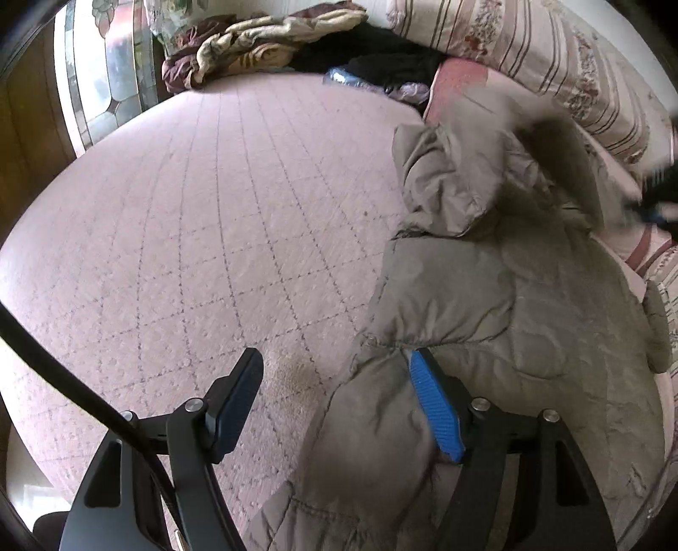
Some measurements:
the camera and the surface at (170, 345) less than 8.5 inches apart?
yep

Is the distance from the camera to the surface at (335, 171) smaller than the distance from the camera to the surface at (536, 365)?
nope

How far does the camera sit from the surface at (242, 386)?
~3.4 inches

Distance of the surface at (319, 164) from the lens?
~10.2 inches

